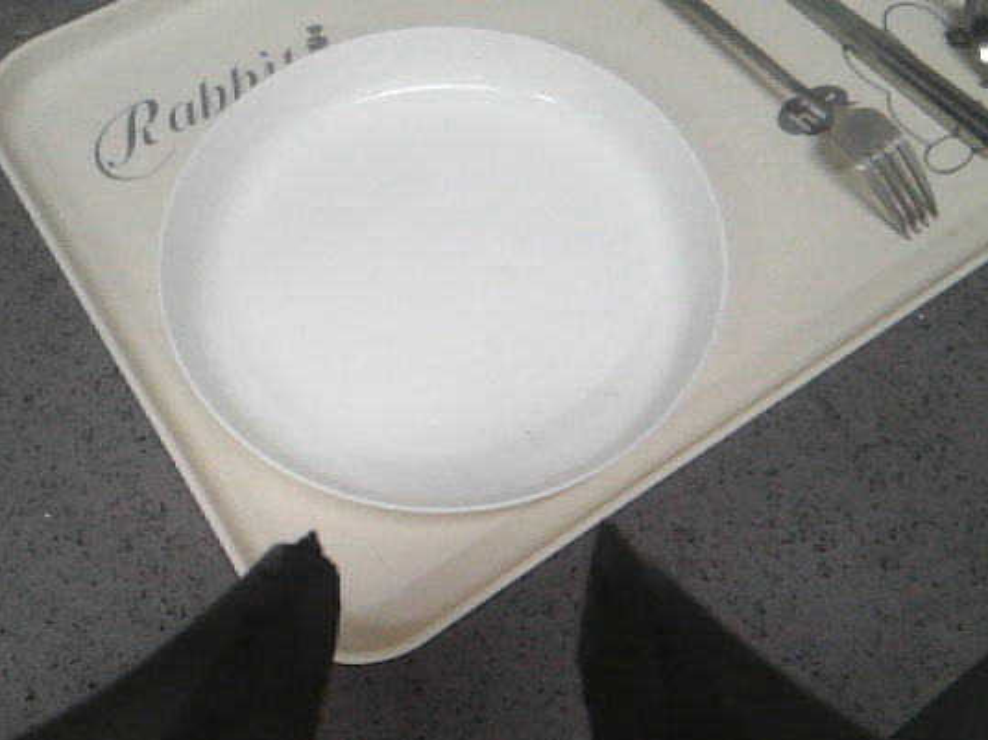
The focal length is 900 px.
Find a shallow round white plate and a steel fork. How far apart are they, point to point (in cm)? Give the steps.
Shallow round white plate: at (445, 250), depth ≈ 31.7 cm
Steel fork: at (868, 139), depth ≈ 33.2 cm
Gap in the image plane ≈ 15.9 cm
Depth gap = 33.2 - 31.7 = 1.5 cm
Straight-line distance = sqrt(gap in the image plane^2 + depth gap^2) = sqrt(15.9^2 + 1.5^2) = 16.0 cm
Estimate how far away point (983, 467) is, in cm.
28.7
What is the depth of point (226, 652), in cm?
8.7
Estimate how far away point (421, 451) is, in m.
0.286
